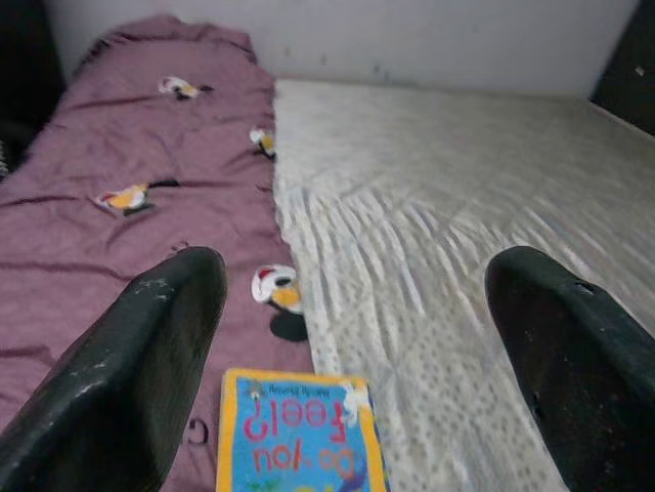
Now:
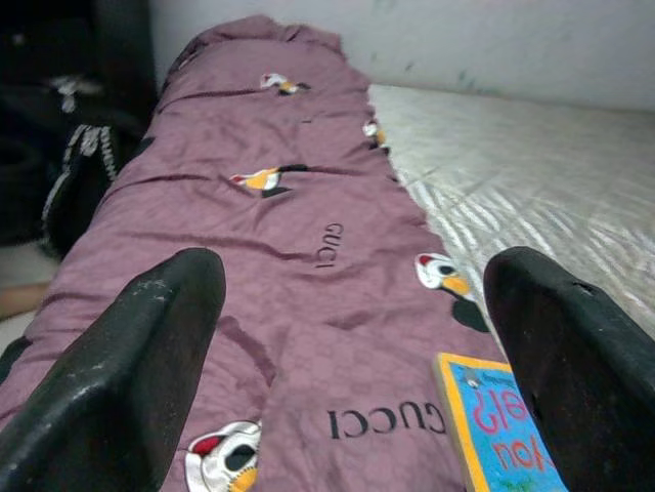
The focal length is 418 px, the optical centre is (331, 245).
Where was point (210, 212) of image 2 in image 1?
[66, 235]
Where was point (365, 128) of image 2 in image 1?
[251, 134]
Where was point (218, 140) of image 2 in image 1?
[98, 155]
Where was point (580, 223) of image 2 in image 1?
[442, 223]
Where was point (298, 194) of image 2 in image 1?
[161, 211]
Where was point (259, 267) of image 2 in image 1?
[96, 290]
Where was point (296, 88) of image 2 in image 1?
[196, 92]
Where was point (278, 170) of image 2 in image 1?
[148, 186]
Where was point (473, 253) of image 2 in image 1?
[325, 261]
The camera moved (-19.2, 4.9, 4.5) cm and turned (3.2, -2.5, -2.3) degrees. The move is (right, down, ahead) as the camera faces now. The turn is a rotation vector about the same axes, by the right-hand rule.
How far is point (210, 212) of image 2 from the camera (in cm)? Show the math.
In image 1: (66, 235)
Lens distortion: small
Without the rotation = (66, 235) rotated by (-3.2, 2.5, 2.3) degrees = (91, 248)
Disparity in x = 91 − 210 = -119 px
Pixels from centre = 91 − 331 = -240 px
Depth = (focal length × move right − pixels from centre × move ahead) ÷ disparity = (418 × (-19.2) − (-240) × 4.5) ÷ (-119) = (-8025.6 − (-1080)) ÷ (-119) = -6945.6 ÷ (-119) = 58.4 cm
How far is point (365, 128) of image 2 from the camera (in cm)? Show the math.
In image 1: (251, 134)
Lens distortion: small
Without the rotation = (251, 134) rotated by (-3.2, 2.5, 2.3) degrees = (275, 157)
Disparity in x = 275 − 365 = -90 px
Pixels from centre = 275 − 331 = -56 px
Depth = (focal length × move right − pixels from centre × move ahead) ÷ disparity = (418 × (-19.2) − (-56) × 4.5) ÷ (-90) = (-8025.6 − (-252)) ÷ (-90) = -7773.6 ÷ (-90) = 86.4 cm
